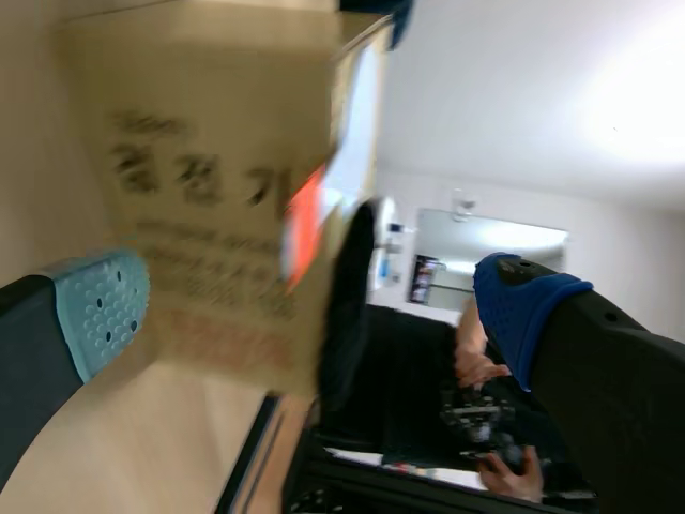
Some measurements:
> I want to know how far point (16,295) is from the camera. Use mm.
77 mm
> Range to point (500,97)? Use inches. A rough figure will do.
66 in
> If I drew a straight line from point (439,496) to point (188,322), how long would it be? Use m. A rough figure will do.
0.67 m
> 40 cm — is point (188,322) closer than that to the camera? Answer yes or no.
yes
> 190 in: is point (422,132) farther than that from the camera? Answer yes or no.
no
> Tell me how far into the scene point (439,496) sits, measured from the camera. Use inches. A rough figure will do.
28 in
